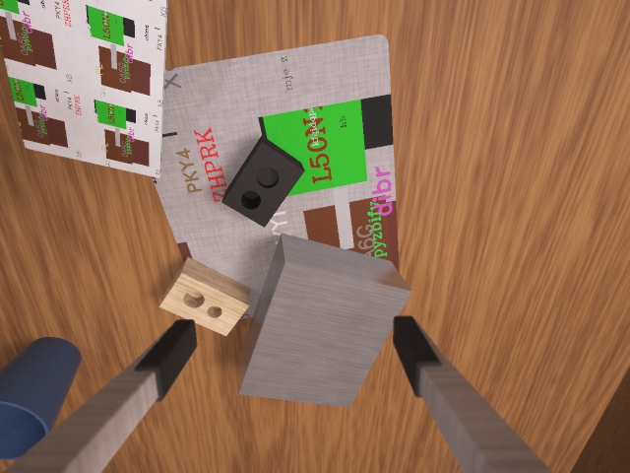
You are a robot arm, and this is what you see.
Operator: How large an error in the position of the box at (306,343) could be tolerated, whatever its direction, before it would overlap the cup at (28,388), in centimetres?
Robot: 18.5
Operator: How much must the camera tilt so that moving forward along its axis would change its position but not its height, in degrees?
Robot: 63
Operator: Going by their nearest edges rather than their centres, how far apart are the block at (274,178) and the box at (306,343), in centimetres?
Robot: 2.9
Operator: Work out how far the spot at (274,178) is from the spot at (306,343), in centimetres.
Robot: 18.4
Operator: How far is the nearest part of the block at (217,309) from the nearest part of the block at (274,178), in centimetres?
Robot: 9.0
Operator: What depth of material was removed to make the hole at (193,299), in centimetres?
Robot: 2.0
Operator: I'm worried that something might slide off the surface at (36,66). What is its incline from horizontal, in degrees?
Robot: 16
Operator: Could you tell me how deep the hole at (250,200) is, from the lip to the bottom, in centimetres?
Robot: 3.3
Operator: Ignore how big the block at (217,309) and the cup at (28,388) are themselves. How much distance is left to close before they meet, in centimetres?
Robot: 13.5
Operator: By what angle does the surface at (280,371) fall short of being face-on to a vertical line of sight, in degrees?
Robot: 0
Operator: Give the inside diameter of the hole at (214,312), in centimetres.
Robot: 1.6
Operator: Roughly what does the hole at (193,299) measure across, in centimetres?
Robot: 2.2
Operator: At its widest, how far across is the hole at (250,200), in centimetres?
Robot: 1.9
